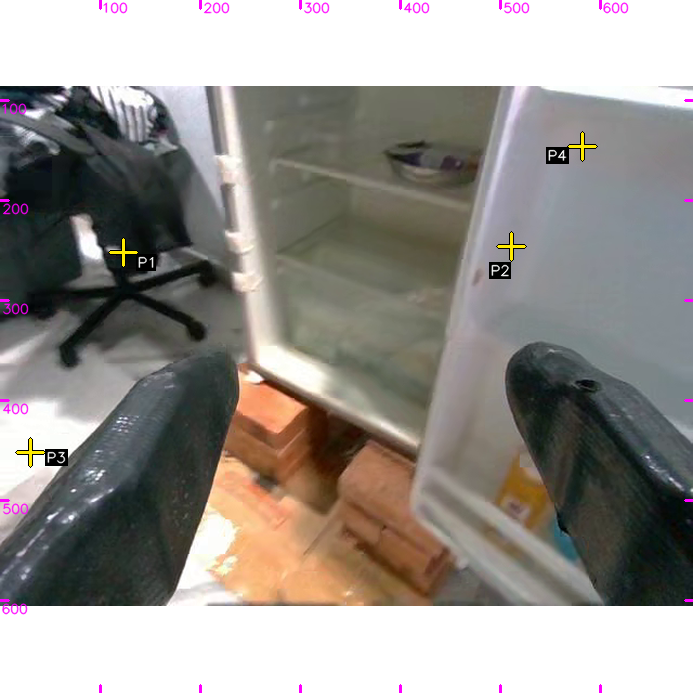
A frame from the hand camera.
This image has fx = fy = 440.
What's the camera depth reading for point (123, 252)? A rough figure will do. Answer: I'd estimate 95 centimeters.
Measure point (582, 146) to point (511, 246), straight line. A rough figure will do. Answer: 10 centimeters
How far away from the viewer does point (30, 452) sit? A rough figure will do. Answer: Point (30, 452) sits about 99 centimeters away.
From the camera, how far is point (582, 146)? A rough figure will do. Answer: Roughly 30 centimeters from the viewpoint.
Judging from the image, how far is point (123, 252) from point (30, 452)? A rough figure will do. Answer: About 50 centimeters, straight-line.
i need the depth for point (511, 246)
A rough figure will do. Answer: Looks like 38 centimeters.
